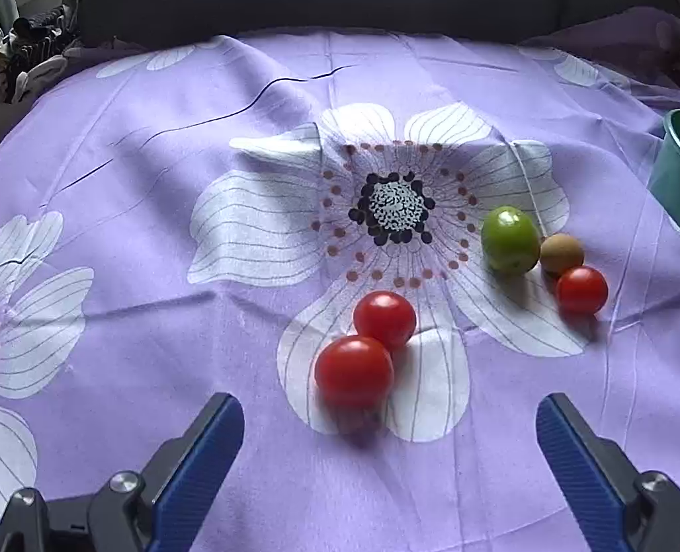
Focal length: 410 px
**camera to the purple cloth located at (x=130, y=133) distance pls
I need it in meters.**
Approximately 0.291 m.

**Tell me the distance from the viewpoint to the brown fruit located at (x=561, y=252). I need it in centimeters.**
The brown fruit located at (x=561, y=252) sits about 19.9 cm away.

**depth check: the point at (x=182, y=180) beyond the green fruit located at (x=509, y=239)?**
Yes.

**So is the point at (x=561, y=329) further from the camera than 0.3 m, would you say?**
No.

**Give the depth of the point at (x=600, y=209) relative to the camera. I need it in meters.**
Close to 0.219 m.

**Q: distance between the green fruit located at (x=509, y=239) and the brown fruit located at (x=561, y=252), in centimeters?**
Close to 3.6 cm.

